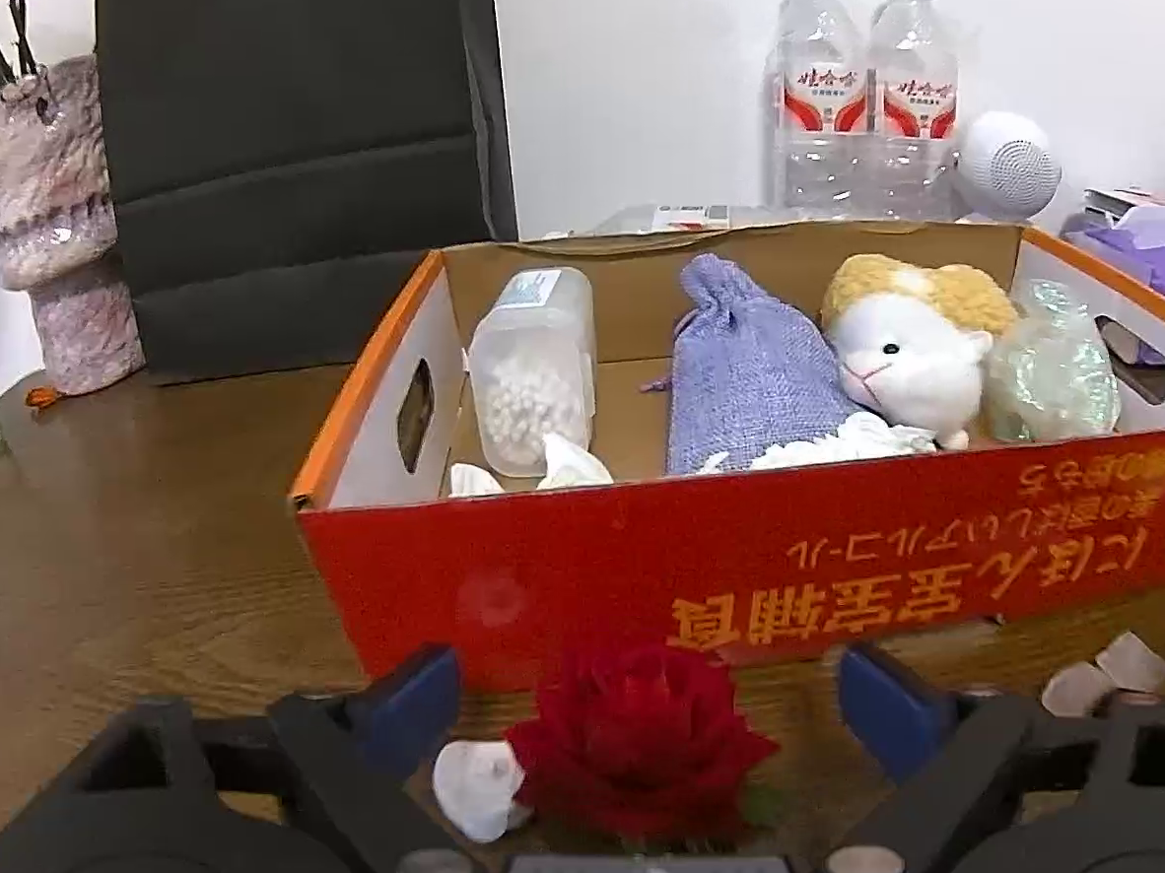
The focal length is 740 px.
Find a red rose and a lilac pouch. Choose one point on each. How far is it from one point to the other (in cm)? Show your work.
Red rose: pixel (637, 748), depth ~ 14.8 cm
Lilac pouch: pixel (752, 365), depth ~ 28.2 cm
Difference in the image plane ~ 10.8 cm
Depth difference = 28.2 - 14.8 = 13.4 cm
Straight-line distance = sqrt(difference in the image plane**2 + depth difference**2) = sqrt(10.8**2 + 13.4**2) = 17.2 cm
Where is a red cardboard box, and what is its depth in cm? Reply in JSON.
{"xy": [757, 566], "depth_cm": 17.9}
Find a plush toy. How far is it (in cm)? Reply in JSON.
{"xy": [911, 334], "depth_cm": 28.7}
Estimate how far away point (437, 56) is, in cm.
33.1
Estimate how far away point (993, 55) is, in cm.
44.4
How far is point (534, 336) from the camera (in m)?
0.270
